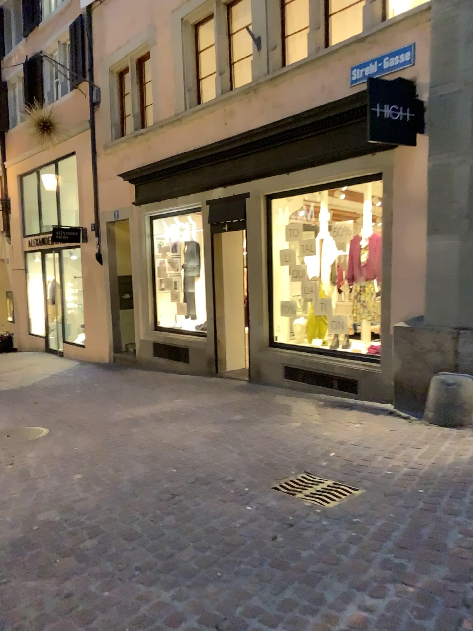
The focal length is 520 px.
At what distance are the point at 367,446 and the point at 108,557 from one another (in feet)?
7.38

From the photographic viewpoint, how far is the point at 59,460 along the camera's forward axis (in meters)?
4.31

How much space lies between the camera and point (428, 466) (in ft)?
11.9

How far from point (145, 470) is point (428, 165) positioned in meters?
3.59

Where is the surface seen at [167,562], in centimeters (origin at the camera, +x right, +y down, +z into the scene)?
(-33, 122, 253)

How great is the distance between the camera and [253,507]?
3.12 metres

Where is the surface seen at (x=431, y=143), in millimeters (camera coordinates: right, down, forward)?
(1759, -1489, 4707)

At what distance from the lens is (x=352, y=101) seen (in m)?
4.95

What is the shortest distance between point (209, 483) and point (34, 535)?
3.82 ft

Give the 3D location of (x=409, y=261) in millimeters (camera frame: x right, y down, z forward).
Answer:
(1630, -444, 4918)

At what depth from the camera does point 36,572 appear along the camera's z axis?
2498 millimetres

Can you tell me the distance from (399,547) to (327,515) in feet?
1.65

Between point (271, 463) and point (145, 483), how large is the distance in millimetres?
934

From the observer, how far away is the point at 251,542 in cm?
268

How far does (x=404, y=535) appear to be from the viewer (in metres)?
2.67

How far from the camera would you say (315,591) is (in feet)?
7.27

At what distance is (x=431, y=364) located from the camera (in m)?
4.72
